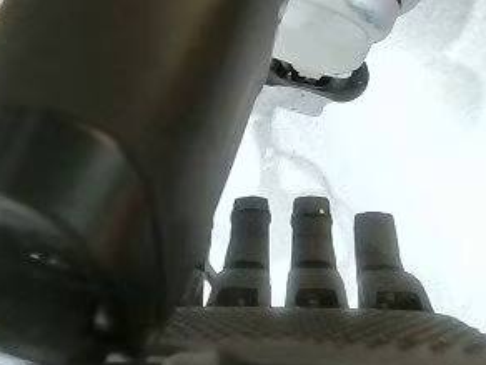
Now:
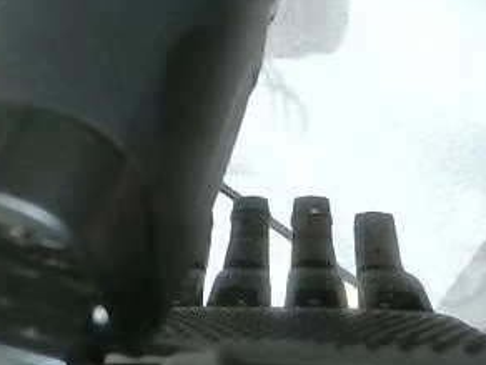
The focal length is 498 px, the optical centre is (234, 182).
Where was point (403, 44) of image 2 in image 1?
[417, 177]
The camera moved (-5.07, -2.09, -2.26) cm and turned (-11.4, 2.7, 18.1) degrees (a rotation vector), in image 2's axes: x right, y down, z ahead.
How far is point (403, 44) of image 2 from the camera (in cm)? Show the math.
Match in image 1: (417, 177)
Lens distortion: small
Without the rotation = (417, 177) rotated by (11.4, -2.7, -18.1) degrees = (370, 24)
Parallax in x = 370 − 403 = -33 px
Pixels from centre = 370 − 234 = 136 px
Depth = (focal length × move right − pixels from centre × move ahead) / parallax = (498 × (-5.07) − 136 × (-2.26)) / (-33) = (-2524.86 − (-307.36)) / (-33) = -2217.5 / (-33) = 67.2 cm
